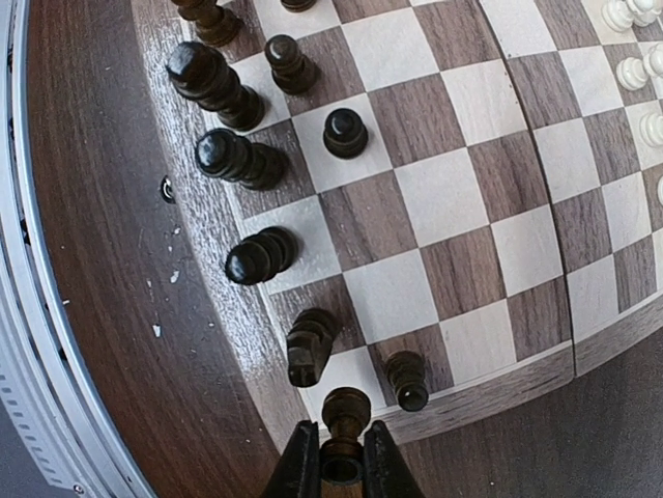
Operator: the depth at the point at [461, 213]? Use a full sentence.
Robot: The point at [461, 213] sits 12.6 cm from the camera.
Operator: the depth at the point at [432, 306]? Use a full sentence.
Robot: The point at [432, 306] sits 13.1 cm from the camera.
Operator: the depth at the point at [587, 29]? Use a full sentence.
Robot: The point at [587, 29] sits 11.2 cm from the camera.
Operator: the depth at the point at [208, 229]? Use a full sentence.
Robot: The point at [208, 229] sits 13.2 cm from the camera.
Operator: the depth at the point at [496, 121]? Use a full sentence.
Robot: The point at [496, 121] sits 12.0 cm from the camera.
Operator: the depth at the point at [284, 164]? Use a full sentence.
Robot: The point at [284, 164] sits 12.7 cm from the camera.
